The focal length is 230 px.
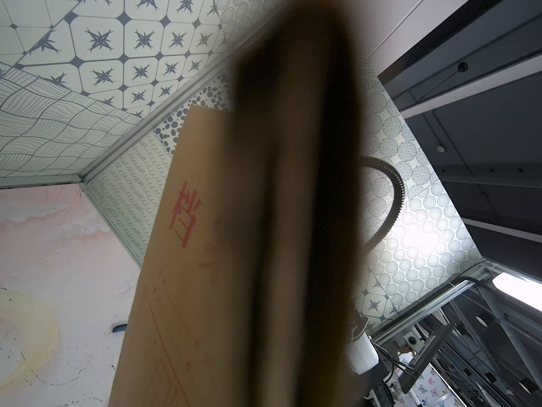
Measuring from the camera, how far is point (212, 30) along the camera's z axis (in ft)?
1.86

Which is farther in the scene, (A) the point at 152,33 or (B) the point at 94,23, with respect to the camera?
(A) the point at 152,33

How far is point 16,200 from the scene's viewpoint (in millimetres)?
480

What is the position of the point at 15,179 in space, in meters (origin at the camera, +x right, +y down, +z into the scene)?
(-0.609, -0.053, 0.515)

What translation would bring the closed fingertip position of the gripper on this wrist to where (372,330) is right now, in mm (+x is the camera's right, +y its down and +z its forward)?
(366, 379, 754)

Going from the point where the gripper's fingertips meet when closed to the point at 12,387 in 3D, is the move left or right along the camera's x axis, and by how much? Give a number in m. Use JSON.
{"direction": "left", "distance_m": 0.384}

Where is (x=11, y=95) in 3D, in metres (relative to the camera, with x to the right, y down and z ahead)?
(-0.431, -0.168, 0.355)

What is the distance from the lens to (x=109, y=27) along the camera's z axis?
377 millimetres

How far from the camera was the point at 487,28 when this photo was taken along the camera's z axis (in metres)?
2.06

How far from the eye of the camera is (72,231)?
1.848ft

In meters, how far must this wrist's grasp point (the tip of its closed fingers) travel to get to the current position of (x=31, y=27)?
0.48

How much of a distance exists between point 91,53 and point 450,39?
118.89 inches

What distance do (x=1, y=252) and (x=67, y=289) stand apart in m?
0.13

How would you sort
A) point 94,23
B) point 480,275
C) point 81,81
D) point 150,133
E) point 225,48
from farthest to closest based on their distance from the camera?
1. point 480,275
2. point 150,133
3. point 225,48
4. point 81,81
5. point 94,23

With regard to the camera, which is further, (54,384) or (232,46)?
(232,46)

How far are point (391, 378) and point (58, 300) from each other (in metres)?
0.62

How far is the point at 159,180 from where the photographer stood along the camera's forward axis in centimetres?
75.6

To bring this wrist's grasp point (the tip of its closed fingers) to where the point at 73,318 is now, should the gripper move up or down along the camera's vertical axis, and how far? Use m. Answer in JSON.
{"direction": "down", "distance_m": 0.173}

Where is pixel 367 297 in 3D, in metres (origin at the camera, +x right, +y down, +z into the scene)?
(0.338, 0.311, 0.829)

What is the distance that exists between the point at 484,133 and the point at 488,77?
5.859ft

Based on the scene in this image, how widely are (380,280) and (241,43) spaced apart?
2.854 feet

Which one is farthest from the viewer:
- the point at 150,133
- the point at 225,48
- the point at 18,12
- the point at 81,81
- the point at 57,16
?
the point at 150,133

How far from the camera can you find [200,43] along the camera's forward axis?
58.0cm

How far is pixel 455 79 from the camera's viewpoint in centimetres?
268.2

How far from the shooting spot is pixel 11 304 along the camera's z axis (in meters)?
0.38

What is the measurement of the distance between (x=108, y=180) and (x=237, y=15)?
2.067 ft

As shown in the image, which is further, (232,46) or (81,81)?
(232,46)
